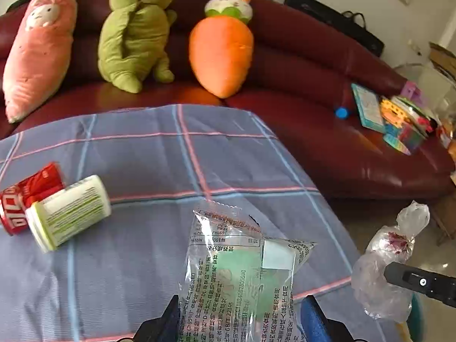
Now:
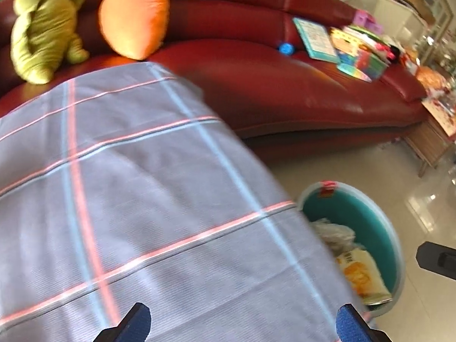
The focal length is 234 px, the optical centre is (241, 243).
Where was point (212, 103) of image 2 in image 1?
hidden
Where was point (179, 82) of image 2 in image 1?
[281, 144]
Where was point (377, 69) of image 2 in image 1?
[415, 141]
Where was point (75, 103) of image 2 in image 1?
[189, 133]
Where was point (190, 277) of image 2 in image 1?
hidden
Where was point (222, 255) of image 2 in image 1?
[335, 304]
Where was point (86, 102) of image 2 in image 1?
[202, 137]
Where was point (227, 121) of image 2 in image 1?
hidden
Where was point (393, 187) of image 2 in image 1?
[413, 254]
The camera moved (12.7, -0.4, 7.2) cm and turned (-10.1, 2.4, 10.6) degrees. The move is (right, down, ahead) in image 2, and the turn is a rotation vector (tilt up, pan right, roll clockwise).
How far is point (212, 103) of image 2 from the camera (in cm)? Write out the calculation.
Match in image 1: hidden, so can't triangulate
Depth by eye: about 45.0 cm
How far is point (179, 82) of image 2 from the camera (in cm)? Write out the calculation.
Match in image 1: (281, 144)
Lens distortion: too large to triangulate
Depth by eye: about 32.0 cm
